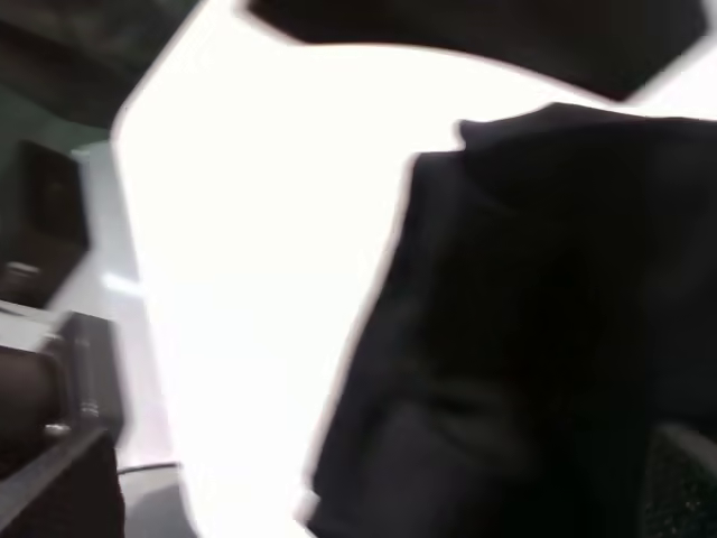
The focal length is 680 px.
In camera coordinates, the spot at (195, 234) has a depth of 459 millimeters.
Measured in 3D, the distance from the spot at (295, 213) to the spot at (195, 234) is 103 millimeters.
From the camera's viewpoint, the farther of the spot at (661, 37) and the spot at (261, 90) is the spot at (261, 90).
The spot at (319, 322) appears at a camera distance of 355 millimeters.
The direct distance between the spot at (261, 90) and the spot at (319, 322) works out to 169 millimeters.
In this image, the depth of the spot at (290, 130) is roughly 407 millimeters.
The estimated depth of the spot at (295, 213) from the camera is 388 millimeters.
Along the camera's viewing axis, the spot at (248, 31) is 460 millimeters out.
